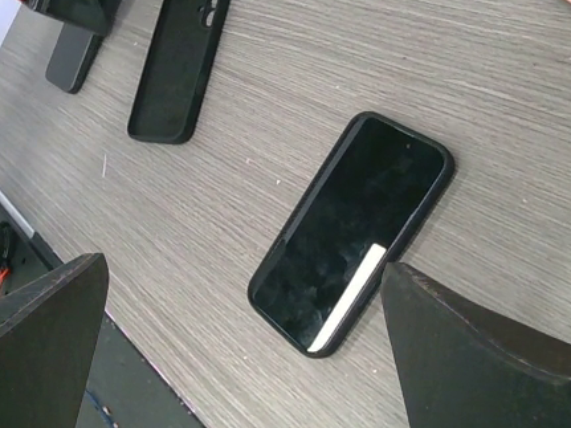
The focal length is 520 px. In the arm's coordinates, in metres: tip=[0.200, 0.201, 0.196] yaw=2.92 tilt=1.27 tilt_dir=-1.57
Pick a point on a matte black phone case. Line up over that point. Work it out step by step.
Matte black phone case: at (441, 183)
Going straight down, the gripper lands at: (430, 327)
Error right in the image ≈ 0.019 m
Error up in the image ≈ 0.079 m
Image right, in the arm's axes = (cos(yaw), sin(yaw)) = (cos(2.92), sin(2.92)) = (-0.976, 0.220)
Image up, in the arm's axes = (-sin(yaw), cos(yaw)) = (-0.220, -0.976)
Move = error right * image right + error up * image up = 0.019 * (-0.976, 0.220) + 0.079 * (-0.220, -0.976) = (-0.036, -0.073) m
New position = tip + move = (0.200, 0.201) + (-0.036, -0.073) = (0.164, 0.128) m
Distance to move = sqrt((-0.036)^2 + (-0.073)^2) = 0.081 m
Lined up already (within 0.02 m)? 0.081 >= 0.02, so no
